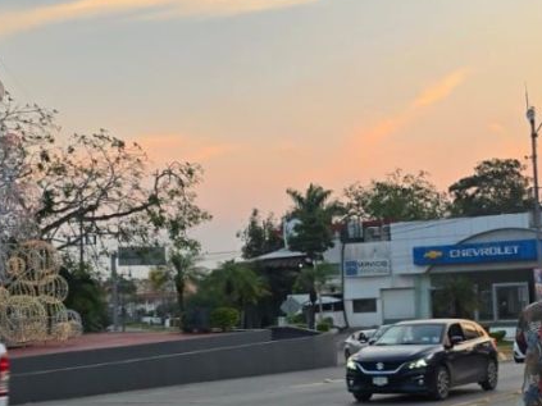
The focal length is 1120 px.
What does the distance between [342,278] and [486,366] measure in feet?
149

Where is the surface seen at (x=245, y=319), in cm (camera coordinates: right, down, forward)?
(-170, 793, 7688)

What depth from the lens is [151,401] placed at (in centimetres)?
2176

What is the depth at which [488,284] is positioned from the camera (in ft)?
210

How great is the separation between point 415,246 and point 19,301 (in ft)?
120

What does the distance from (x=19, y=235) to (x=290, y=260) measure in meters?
48.1

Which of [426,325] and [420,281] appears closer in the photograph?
[426,325]

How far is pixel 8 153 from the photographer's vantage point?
32.3 metres

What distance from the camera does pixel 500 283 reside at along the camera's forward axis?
6350 cm

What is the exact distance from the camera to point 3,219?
31502 mm

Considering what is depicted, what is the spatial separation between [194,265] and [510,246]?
23.0 m

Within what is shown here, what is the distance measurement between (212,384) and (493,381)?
8627mm

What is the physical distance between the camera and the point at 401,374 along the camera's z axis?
721 inches

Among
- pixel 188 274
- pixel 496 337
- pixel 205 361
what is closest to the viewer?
pixel 205 361

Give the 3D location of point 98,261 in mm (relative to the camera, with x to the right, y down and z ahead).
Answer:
(-6737, 2313, 44888)

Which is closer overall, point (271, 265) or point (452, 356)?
point (452, 356)

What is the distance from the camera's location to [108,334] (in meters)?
42.5

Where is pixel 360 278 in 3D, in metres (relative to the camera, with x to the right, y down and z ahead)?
(5.43, 4.57, 67.61)

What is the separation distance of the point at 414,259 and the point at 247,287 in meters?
10.0

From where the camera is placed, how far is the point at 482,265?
6282 centimetres

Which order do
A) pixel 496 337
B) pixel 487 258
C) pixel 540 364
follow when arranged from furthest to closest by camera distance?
pixel 487 258, pixel 496 337, pixel 540 364

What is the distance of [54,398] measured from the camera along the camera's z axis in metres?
23.6

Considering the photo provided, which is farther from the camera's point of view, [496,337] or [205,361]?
[496,337]
